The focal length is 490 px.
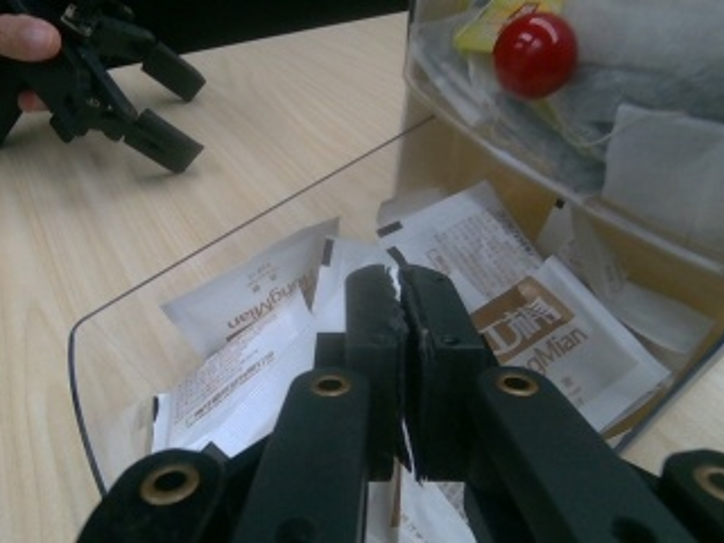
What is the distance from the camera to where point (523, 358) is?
14.5 cm

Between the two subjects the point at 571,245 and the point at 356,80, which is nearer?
the point at 571,245

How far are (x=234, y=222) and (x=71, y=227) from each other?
86 millimetres

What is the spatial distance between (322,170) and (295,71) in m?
0.14

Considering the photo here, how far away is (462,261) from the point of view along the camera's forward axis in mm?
171

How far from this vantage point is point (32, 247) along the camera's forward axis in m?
0.25

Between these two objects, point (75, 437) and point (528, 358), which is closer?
point (528, 358)

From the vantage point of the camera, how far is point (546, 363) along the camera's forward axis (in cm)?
14.6

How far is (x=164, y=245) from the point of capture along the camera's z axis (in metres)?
0.25

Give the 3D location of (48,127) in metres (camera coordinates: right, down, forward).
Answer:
(-0.212, -0.097, 0.324)

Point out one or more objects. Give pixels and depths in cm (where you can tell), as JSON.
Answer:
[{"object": "sachet", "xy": [535, 329], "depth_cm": 15.0}, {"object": "clear box", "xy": [82, 374]}]

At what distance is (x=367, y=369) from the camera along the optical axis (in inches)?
3.08

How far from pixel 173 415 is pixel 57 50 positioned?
8.04 inches

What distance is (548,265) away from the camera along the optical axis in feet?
0.54

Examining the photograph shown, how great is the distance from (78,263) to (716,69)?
0.26m

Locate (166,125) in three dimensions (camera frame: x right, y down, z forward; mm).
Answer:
(-112, -84, 278)

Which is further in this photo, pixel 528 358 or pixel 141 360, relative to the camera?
pixel 141 360

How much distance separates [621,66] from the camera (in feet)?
0.33
